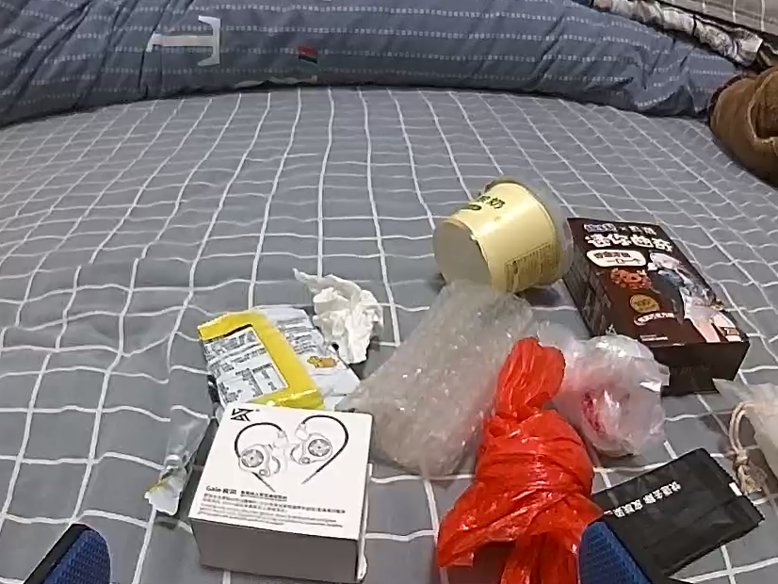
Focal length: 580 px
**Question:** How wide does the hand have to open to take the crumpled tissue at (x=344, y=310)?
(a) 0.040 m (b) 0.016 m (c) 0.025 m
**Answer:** a

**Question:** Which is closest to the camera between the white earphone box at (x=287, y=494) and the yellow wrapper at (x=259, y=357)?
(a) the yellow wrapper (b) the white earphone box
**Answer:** b

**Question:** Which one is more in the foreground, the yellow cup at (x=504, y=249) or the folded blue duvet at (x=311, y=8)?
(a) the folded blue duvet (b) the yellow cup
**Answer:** b

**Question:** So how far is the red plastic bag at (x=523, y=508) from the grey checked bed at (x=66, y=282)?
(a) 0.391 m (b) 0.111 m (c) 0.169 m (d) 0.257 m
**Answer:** a

